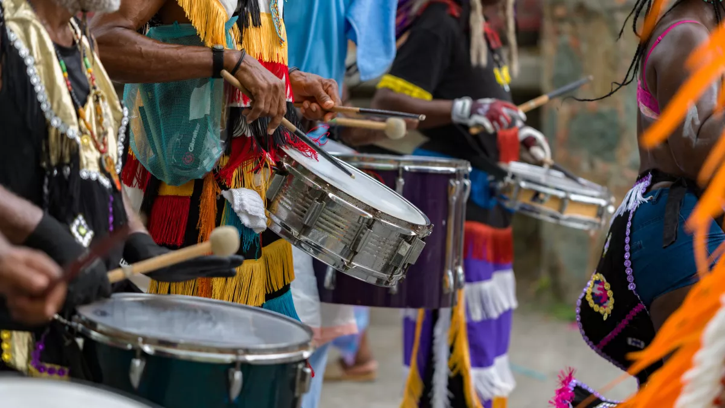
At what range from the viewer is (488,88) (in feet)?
25.0

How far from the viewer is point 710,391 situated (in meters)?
2.32

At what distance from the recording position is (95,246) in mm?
2855

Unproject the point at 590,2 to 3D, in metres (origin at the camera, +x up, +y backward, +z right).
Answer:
(1.44, -12.81, 1.64)

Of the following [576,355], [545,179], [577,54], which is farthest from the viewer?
[577,54]

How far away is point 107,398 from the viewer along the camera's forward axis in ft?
7.78

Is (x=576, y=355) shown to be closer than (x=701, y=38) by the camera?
No

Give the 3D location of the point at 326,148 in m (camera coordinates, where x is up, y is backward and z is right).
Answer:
(0.20, -6.43, -0.13)

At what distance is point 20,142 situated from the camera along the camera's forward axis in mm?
2994

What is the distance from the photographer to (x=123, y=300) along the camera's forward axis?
3270 millimetres

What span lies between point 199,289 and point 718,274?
2153mm

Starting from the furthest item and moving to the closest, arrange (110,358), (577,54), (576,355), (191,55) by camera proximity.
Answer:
(577,54)
(576,355)
(191,55)
(110,358)

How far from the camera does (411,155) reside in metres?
7.35

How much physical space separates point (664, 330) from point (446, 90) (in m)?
5.19

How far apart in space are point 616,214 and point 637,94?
14.3 inches

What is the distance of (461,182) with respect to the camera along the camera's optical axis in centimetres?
641

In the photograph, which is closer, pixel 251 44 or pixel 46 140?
pixel 46 140

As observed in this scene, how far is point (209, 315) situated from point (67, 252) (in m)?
0.54

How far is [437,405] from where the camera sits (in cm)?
728

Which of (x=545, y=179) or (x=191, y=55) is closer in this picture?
(x=191, y=55)

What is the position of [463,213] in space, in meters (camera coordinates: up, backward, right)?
(-0.03, -6.54, 0.37)

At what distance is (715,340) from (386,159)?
13.0ft

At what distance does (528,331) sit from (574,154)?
5.67 ft
